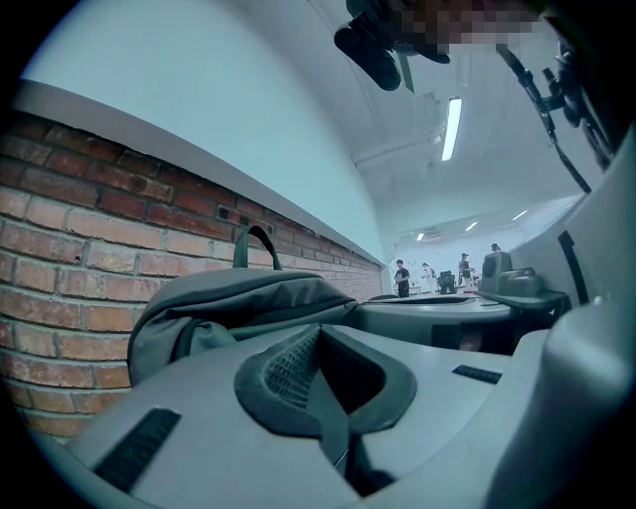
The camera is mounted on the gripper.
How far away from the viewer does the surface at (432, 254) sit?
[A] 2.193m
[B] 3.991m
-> B
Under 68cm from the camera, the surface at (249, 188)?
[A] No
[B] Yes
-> B
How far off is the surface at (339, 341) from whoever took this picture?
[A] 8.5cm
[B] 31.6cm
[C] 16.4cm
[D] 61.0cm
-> A
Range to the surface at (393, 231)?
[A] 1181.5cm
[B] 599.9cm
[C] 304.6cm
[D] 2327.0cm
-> C
